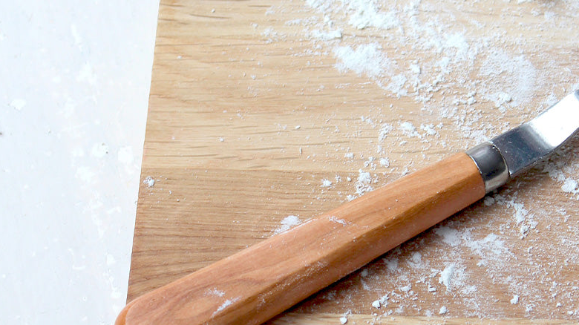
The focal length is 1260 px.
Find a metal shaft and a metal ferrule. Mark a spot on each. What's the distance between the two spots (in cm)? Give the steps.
Metal shaft: pixel (559, 125), depth ≈ 35.0 cm
Metal ferrule: pixel (490, 165), depth ≈ 34.3 cm
Offset in the image plane ≈ 2.3 cm
Depth offset = 35.0 − 34.3 = 0.7 cm
Total distance = √(offset in the image plane² + depth offset²) = √(2.3² + 0.7²) = 2.4 cm
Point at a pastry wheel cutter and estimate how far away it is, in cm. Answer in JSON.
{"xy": [416, 205], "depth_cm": 33.5}
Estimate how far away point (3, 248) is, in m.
0.373
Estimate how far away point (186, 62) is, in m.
0.360
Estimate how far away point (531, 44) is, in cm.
36.7
